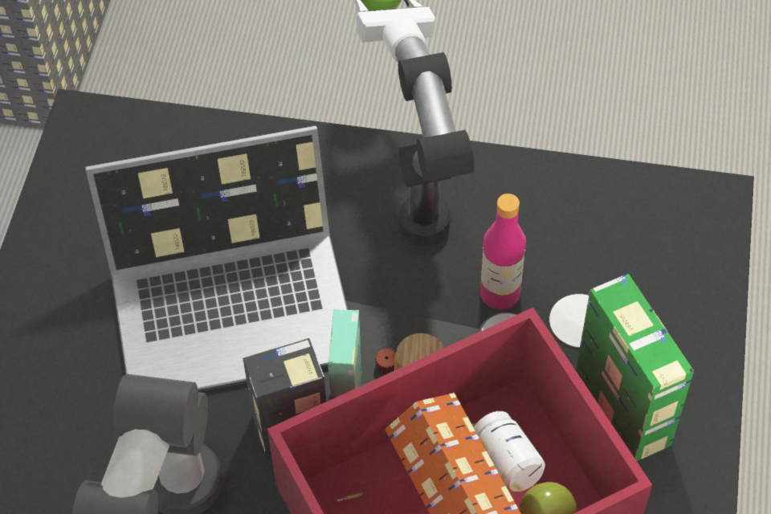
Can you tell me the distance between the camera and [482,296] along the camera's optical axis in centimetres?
239.1

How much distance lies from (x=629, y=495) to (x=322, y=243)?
2.166 feet

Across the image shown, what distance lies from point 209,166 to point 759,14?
190.1 centimetres

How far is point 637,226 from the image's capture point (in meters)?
2.466

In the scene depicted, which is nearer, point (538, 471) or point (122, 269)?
point (538, 471)

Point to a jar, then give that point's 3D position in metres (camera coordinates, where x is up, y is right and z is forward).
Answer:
(510, 451), at (-0.253, 0.162, 2.085)

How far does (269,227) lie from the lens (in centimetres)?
241.4

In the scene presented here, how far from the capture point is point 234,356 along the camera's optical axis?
2332mm

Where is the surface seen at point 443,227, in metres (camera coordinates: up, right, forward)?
(0.044, 0.088, 2.431)

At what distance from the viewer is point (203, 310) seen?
2.376 metres

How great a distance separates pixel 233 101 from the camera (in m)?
3.648

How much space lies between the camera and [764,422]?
3180 millimetres

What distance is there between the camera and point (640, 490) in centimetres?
203.4

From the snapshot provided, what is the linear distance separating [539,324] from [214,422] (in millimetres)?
489

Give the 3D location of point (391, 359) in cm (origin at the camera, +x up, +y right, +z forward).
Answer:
(-14.8, 0.9, 231.6)

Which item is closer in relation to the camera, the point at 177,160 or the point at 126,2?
the point at 177,160

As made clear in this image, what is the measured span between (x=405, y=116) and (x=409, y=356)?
146.3 centimetres

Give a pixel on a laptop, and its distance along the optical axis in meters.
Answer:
(218, 254), 2.430 meters

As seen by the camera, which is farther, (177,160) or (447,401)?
(177,160)
